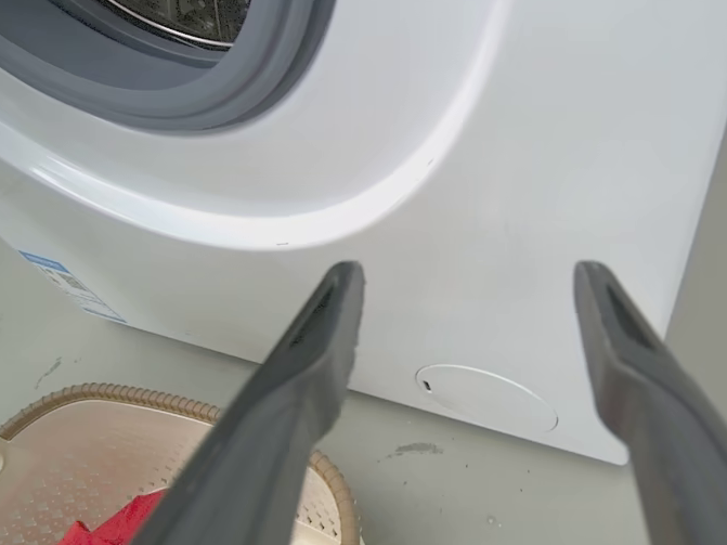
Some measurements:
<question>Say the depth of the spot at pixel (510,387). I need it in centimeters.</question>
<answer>Roughly 37.8 centimeters</answer>
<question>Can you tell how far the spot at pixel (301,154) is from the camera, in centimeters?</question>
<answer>Roughly 30.6 centimeters</answer>
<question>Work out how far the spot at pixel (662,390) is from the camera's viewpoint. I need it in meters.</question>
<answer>Roughly 0.072 meters</answer>
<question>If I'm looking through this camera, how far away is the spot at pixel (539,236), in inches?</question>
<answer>Roughly 9.5 inches</answer>
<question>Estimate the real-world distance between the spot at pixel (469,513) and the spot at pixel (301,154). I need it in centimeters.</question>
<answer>Roughly 33.5 centimeters</answer>
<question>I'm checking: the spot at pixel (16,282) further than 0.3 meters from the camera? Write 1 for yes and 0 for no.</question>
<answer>1</answer>
